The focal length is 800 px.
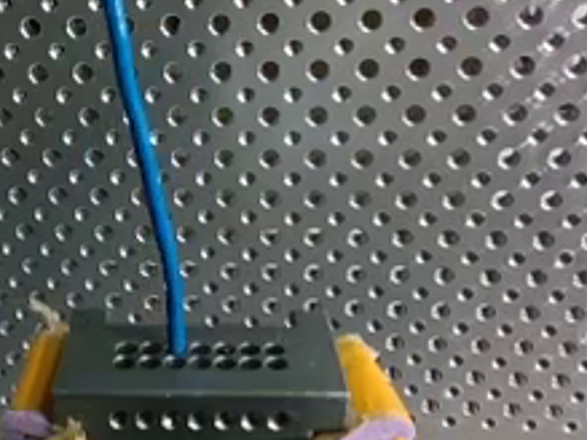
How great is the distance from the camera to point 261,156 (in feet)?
1.17

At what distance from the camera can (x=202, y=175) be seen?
1.193 ft

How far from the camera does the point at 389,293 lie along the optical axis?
39.1cm

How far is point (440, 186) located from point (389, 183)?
2.1 cm

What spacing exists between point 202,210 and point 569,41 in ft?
0.54

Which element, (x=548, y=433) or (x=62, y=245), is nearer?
(x=62, y=245)

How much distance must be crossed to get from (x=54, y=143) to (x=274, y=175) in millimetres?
100

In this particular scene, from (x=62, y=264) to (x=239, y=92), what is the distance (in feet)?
0.41

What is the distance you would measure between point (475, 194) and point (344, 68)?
0.08m

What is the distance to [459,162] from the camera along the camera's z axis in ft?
1.18

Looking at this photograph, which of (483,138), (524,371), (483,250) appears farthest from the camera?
(524,371)

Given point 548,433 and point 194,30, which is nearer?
point 194,30

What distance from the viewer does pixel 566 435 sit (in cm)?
42.7

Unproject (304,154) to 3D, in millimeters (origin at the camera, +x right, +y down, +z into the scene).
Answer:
(4, -28, 354)

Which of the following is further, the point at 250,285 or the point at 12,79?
the point at 250,285

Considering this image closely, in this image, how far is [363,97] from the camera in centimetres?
34.1

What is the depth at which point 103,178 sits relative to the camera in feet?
1.19

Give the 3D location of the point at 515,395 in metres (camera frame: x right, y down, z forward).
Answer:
(0.109, 0.087, 0.416)

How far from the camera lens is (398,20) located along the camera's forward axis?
325 mm

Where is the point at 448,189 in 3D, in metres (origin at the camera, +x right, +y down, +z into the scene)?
(0.067, -0.013, 0.362)

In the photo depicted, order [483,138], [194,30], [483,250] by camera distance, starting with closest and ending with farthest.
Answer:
[194,30] < [483,138] < [483,250]

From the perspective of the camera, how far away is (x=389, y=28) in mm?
327

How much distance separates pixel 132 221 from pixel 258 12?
114 millimetres
